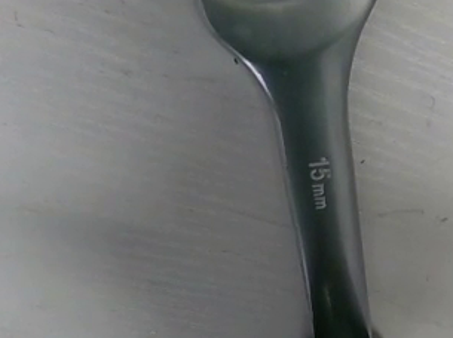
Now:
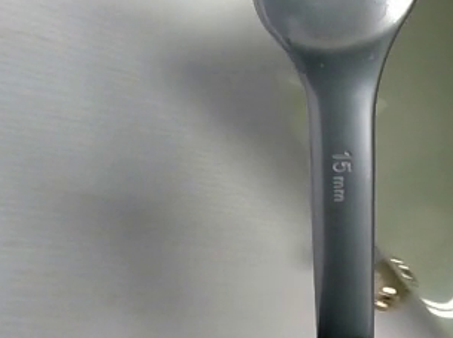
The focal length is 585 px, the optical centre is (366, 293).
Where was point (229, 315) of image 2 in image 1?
out of view
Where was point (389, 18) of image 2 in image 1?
moved
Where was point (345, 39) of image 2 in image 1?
moved
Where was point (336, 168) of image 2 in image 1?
moved
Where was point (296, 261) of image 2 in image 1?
out of view
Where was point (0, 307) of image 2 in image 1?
out of view
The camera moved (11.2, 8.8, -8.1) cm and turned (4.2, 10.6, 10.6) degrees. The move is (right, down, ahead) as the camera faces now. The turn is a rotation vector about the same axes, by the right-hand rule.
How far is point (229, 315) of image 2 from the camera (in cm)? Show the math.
In image 1: out of view, so can't triangulate
Depth by eye ≈ 30.2 cm
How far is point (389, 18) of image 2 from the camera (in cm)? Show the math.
In image 1: it moved, so can't triangulate
Depth by eye ≈ 10.3 cm
